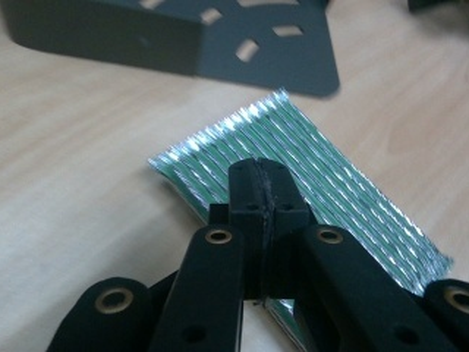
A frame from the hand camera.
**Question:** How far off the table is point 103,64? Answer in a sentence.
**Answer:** Point 103,64 is 0 mm above the table.

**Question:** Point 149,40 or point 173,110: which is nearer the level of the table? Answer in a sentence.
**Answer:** The one that's lower is point 173,110.

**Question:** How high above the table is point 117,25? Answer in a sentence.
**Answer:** Point 117,25 is 29 mm above the table.

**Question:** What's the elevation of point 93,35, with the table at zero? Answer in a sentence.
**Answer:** Point 93,35 is 19 mm above the table.

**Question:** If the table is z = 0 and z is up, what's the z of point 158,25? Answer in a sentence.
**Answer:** Point 158,25 is 33 mm above the table.

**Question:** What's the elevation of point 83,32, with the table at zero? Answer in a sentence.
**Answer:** Measured up from the table, point 83,32 is at 20 mm.

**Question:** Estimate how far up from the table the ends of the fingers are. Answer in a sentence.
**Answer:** The tool tip's height over the table is 48 mm.

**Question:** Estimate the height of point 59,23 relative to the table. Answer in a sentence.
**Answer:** Point 59,23 is 23 mm above the table.

